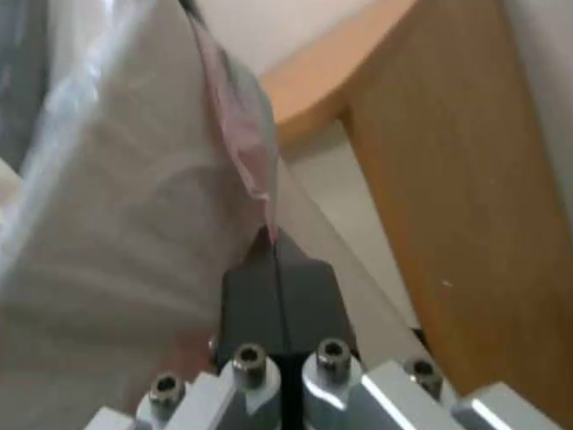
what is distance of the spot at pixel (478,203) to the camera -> 0.423 m
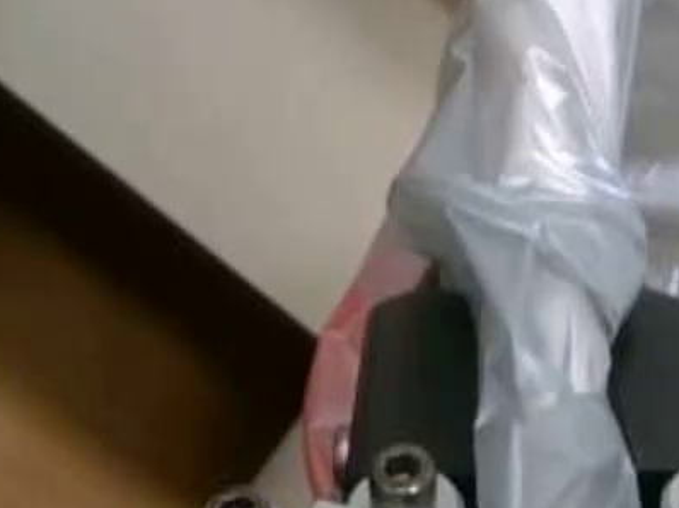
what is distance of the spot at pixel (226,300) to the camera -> 0.699 m
